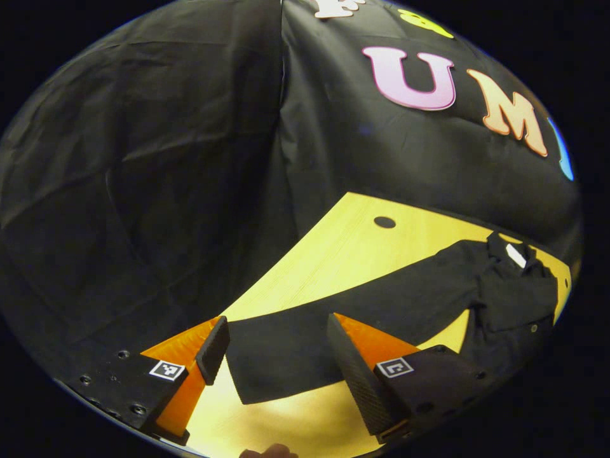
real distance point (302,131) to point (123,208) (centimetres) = 65
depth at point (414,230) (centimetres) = 40
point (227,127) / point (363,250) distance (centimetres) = 49
